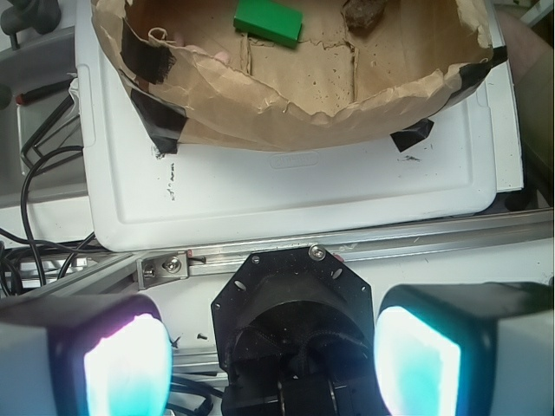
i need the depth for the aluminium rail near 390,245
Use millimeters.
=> The aluminium rail near 390,245 sits about 274 mm away.
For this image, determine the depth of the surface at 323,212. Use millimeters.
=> I'd estimate 271 mm.
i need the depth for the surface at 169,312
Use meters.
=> 0.27 m, roughly.
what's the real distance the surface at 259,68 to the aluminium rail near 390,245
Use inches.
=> Around 8 in.
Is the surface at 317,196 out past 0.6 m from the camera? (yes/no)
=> No
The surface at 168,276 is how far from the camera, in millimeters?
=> 264 mm.
